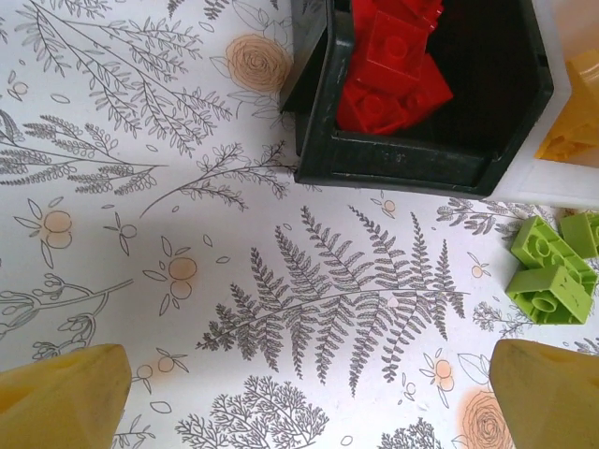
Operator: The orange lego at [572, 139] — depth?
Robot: The orange lego at [572, 139] sits about 24.7cm away.
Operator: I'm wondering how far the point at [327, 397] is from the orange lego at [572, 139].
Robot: Close to 23.5cm.
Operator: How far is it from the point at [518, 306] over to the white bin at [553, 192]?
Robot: Straight line: 7.7cm.
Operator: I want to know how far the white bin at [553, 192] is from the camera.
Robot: Roughly 22.5cm.
